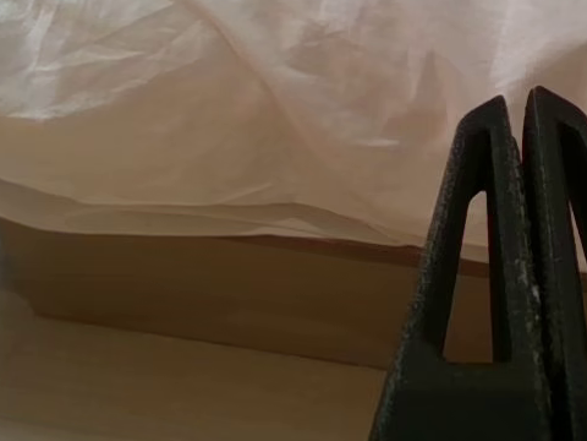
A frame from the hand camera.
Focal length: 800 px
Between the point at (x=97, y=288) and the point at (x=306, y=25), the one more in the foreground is the point at (x=306, y=25).
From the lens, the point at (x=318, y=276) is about 33.5 in away.
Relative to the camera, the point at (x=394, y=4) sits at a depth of 19.6 in.
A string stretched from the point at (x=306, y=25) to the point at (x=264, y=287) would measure 16.9 in.
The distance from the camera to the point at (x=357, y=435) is 35.6 in.
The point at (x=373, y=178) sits 21.6 in from the camera.
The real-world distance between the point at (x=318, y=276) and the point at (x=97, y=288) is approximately 10.8 in.
